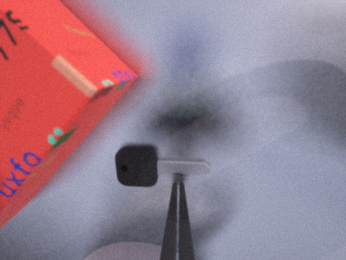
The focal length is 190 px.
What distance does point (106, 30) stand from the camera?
3.01 inches

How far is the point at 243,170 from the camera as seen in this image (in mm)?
93

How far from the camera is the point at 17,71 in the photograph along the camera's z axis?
44 mm

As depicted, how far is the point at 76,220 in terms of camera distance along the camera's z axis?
112 mm

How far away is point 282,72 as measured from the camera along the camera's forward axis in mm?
77

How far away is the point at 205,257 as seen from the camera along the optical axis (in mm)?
115

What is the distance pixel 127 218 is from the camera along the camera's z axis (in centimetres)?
10.9

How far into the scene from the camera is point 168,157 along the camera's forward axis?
0.094 metres

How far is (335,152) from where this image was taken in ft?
0.285
